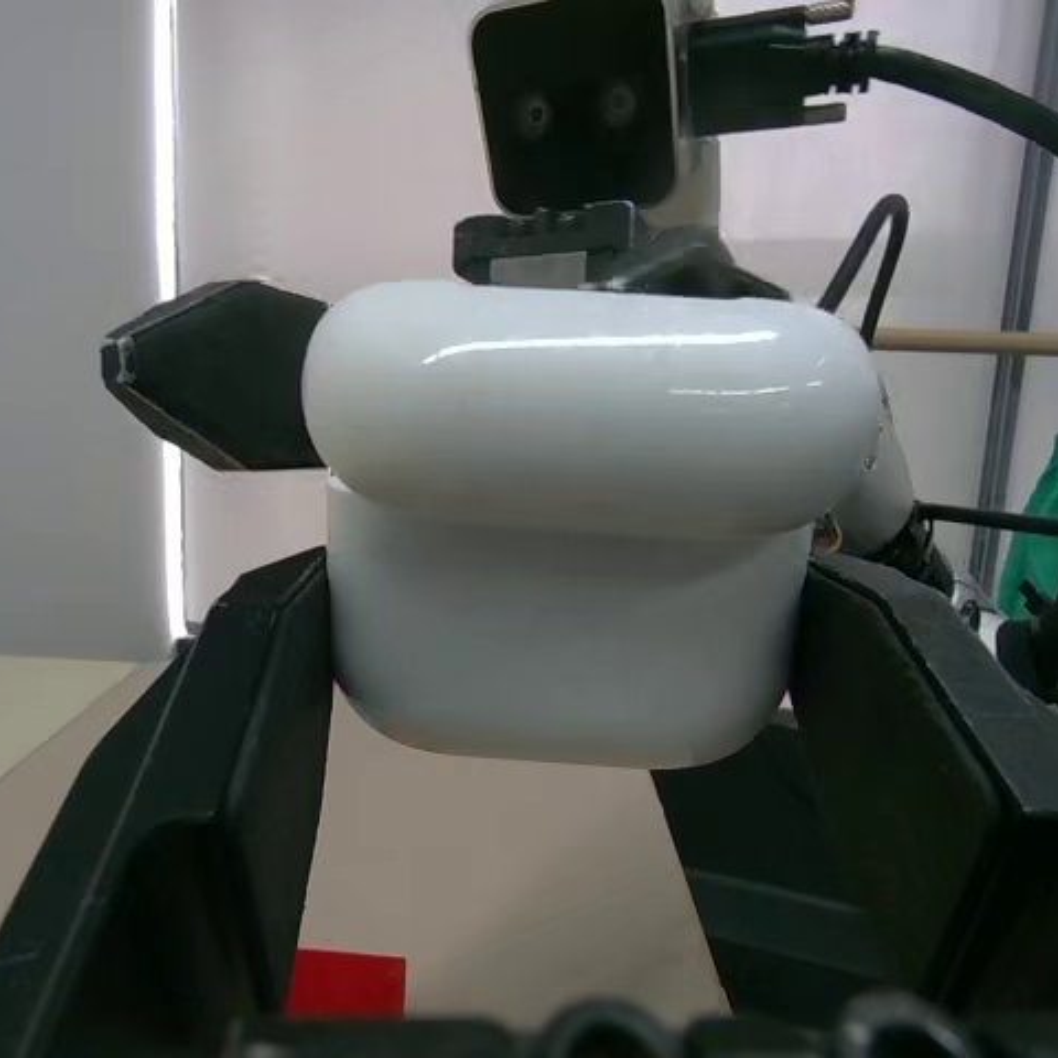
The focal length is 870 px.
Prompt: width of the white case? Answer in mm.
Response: It's about 49 mm across.

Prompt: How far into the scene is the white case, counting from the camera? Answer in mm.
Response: Maybe 87 mm.

